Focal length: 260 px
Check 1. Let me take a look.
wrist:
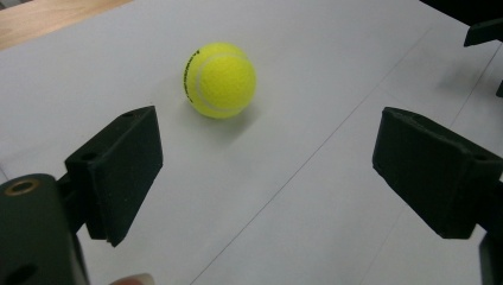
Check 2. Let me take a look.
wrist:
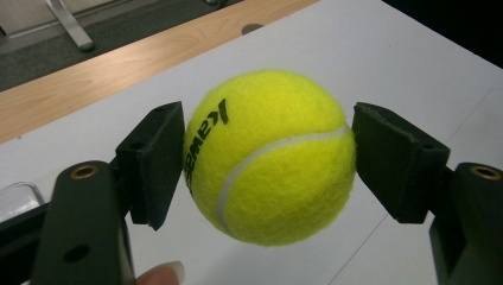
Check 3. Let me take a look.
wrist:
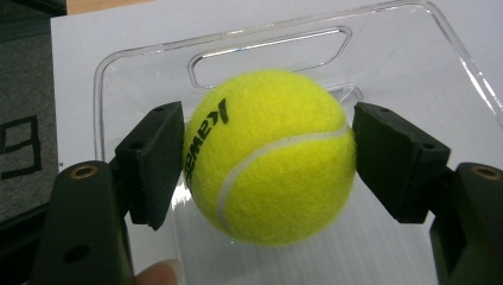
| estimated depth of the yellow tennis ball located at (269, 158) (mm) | 66 |
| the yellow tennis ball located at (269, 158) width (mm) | 55 |
